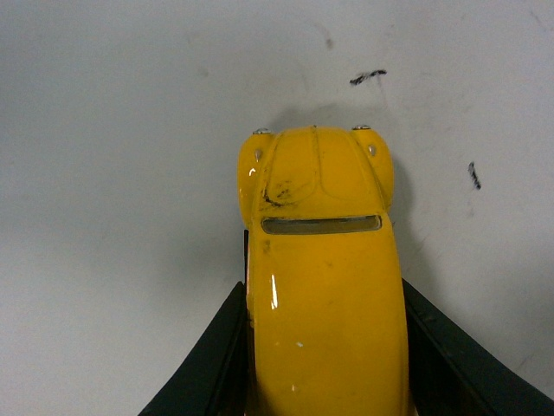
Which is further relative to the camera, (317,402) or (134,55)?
(134,55)

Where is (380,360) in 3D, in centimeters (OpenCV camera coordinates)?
(2.2, 3.2, 7.5)

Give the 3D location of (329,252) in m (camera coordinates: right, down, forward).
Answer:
(0.012, 0.010, 0.082)

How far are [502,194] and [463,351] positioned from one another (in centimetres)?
7.6

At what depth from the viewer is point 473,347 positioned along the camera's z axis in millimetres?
68

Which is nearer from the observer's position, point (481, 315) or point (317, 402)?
point (317, 402)

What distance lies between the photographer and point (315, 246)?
0.083m

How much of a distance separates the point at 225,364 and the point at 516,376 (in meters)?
0.054

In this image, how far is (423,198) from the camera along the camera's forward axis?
0.122 m

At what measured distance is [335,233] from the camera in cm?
8.5

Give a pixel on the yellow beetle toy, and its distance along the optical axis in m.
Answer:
(325, 286), 0.079 m

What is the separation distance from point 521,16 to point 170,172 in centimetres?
15.5

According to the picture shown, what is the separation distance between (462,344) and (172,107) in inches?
4.81

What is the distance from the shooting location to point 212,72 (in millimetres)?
138

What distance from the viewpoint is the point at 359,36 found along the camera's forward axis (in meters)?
0.141

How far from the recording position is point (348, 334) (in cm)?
7.6

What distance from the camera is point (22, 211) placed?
126mm

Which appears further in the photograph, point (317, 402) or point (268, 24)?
point (268, 24)
